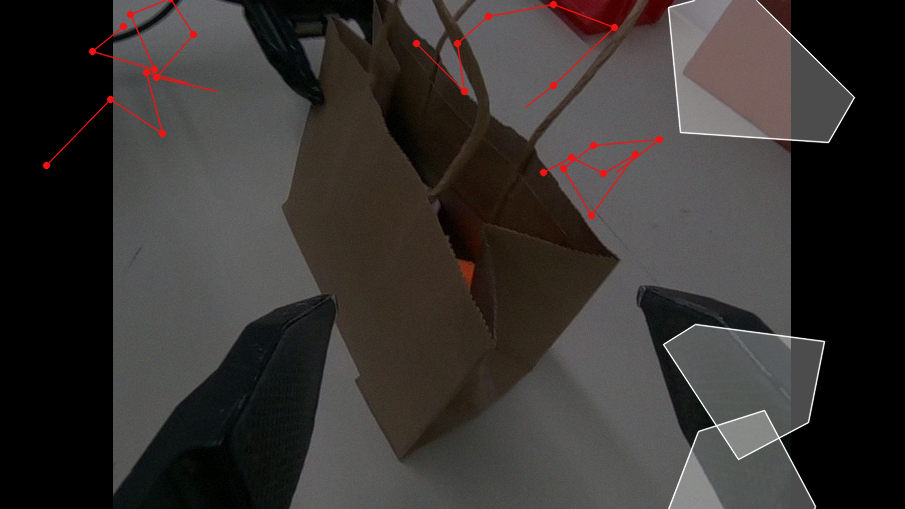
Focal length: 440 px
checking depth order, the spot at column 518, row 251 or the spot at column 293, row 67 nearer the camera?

The closer one is the spot at column 518, row 251.

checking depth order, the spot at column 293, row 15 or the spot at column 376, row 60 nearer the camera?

The spot at column 376, row 60.

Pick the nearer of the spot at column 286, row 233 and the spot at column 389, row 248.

The spot at column 389, row 248, I think.

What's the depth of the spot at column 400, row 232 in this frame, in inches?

Close to 7.9 in.

